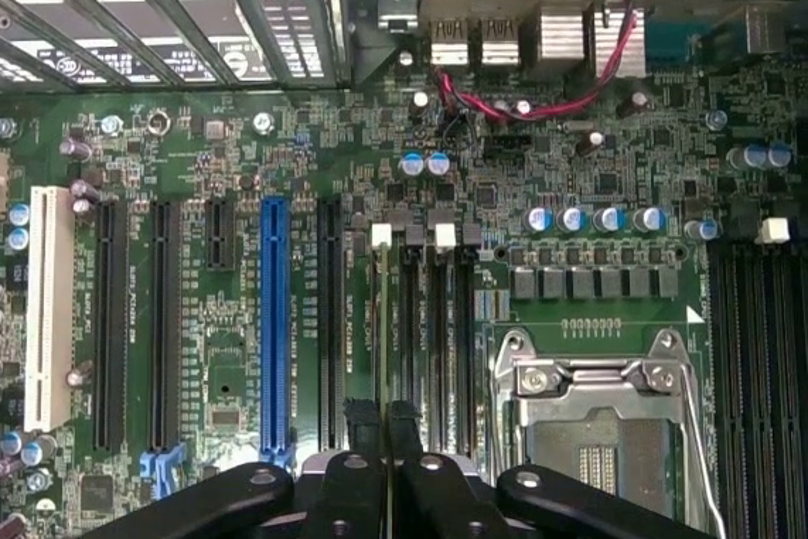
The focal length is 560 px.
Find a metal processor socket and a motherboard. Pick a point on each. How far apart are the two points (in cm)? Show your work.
Metal processor socket: at (614, 423), depth ~ 19.9 cm
Motherboard: at (287, 255), depth ~ 20.8 cm
Gap across the image ~ 13.3 cm
Depth gap = 20.8 - 19.9 = 0.9 cm
Total distance = sqrt(gap across the image**2 + depth gap**2) = sqrt(13.3**2 + 0.9**2) = 13.3 cm
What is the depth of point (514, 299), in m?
0.206
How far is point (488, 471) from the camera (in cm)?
20.0
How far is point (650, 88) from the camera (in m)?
0.211
